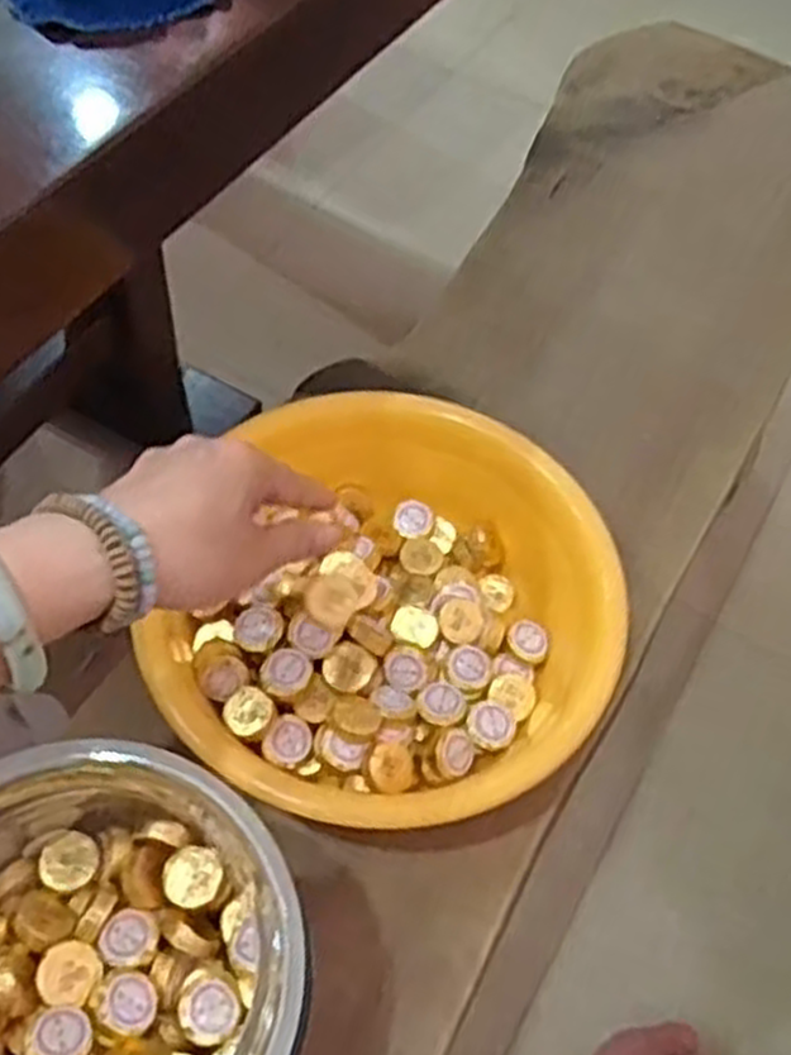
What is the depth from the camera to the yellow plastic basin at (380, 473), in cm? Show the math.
Edge pixels: (130, 629), (629, 629)
Actual size across the line of sight ≈ 30.4 cm
Apparent size = 629 - 130 = 499 px
Focal length ≈ 1000 px
Distance = focal length · actual size / apparent size = 1000 · 30.4 / 499 = 60.9 cm
